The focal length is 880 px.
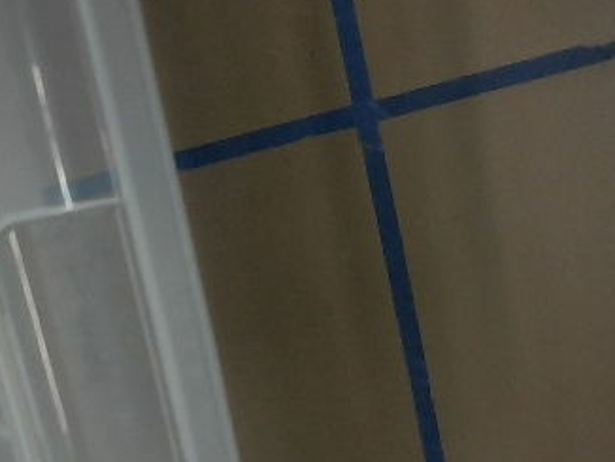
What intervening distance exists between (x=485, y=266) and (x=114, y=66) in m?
0.277

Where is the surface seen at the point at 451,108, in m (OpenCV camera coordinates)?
(0.066, -0.057, 0.420)

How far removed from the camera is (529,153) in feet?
1.411

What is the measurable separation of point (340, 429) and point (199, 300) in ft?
0.829

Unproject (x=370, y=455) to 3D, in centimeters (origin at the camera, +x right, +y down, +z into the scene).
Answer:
(3.2, 11.7, 46.2)

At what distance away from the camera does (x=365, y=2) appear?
403 millimetres

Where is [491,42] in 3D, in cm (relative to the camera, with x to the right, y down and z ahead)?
(8.3, -8.6, 41.4)

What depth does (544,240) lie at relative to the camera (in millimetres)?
442

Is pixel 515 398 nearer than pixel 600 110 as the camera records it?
No

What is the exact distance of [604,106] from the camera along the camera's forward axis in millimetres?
429

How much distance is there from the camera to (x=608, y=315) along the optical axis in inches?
18.00

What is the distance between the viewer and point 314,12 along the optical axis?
0.401 m

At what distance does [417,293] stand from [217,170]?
116 mm

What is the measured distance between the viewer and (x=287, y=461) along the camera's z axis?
1.501 ft

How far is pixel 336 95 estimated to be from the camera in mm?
411

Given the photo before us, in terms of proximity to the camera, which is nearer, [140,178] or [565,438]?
[140,178]

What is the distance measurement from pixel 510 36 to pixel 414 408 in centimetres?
18.8

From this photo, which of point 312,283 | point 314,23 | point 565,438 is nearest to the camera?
point 314,23

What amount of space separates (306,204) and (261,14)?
9.1cm

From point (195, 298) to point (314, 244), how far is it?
21.0 cm

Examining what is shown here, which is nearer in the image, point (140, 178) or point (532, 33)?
point (140, 178)

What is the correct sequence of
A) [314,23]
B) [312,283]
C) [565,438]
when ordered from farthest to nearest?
1. [565,438]
2. [312,283]
3. [314,23]

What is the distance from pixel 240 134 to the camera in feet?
1.348
